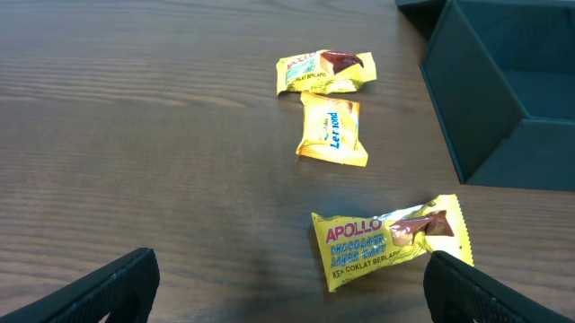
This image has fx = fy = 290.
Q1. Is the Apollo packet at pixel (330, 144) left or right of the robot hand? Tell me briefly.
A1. Right, judging by the image.

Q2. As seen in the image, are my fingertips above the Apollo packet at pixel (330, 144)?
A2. No.

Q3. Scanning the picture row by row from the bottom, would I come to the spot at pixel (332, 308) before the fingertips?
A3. Yes.

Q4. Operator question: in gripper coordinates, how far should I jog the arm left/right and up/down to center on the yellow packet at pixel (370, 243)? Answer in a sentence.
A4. Aligning the claw with the yellow packet at pixel (370, 243) in the end effector's frame takes 5.2 centimeters to the right and 5.6 centimeters down.

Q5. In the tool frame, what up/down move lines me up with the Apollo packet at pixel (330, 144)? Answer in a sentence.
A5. The TCP, moving up or down in the gripper's frame to center on the Apollo packet at pixel (330, 144), needs to go 2.6 centimeters down.

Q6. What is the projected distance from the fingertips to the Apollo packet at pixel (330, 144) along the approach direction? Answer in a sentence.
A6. The Apollo packet at pixel (330, 144) is 16.6 centimeters ahead.

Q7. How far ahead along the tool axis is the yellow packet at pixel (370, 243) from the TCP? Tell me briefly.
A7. 7.3 centimeters.

